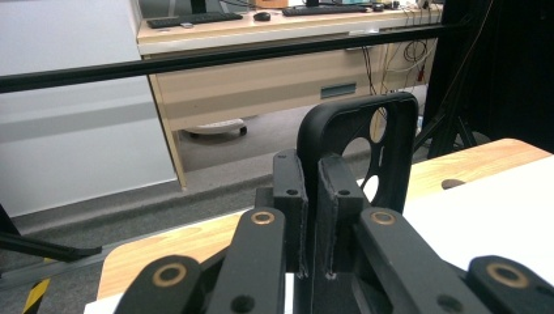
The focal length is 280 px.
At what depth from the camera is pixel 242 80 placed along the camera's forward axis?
4.374 ft

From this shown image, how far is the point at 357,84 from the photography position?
1.561 meters

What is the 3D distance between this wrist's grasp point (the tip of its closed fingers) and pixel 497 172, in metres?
0.556

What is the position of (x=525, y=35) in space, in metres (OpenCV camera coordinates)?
(1.063, -0.517, 1.208)

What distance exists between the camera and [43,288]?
1064mm

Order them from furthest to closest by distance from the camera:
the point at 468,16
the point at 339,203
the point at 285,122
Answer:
1. the point at 285,122
2. the point at 468,16
3. the point at 339,203

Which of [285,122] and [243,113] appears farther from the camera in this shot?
[285,122]

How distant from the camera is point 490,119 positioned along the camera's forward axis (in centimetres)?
144.0

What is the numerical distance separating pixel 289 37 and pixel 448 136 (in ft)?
3.190

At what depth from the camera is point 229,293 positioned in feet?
0.163

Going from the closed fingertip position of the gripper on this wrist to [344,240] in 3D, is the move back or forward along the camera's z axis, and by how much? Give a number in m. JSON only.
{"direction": "back", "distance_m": 0.033}

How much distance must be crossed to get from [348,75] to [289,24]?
1.424ft

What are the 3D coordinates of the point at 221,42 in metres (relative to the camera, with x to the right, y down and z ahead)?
(-0.229, -0.464, 1.150)

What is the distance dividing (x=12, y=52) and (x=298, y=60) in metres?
1.089

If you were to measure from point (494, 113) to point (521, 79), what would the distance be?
19.1cm

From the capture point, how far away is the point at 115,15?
1.005m

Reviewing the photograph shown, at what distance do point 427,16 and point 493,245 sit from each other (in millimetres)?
1482

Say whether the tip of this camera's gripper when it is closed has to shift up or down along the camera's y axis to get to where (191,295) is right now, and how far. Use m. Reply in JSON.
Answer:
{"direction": "down", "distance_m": 0.018}

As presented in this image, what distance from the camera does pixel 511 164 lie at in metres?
0.528

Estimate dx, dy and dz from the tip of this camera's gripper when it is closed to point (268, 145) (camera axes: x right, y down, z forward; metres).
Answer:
(-0.069, -0.077, 1.698)

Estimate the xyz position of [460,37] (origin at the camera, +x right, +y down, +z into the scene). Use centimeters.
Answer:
(80.0, -52.3, 123.1)

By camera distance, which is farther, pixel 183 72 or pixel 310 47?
pixel 183 72

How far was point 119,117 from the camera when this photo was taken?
3.886 ft

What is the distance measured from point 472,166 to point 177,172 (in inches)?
48.83

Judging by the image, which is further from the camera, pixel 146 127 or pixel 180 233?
pixel 146 127

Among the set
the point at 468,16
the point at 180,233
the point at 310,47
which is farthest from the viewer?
the point at 468,16

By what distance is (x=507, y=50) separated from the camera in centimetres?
124.4
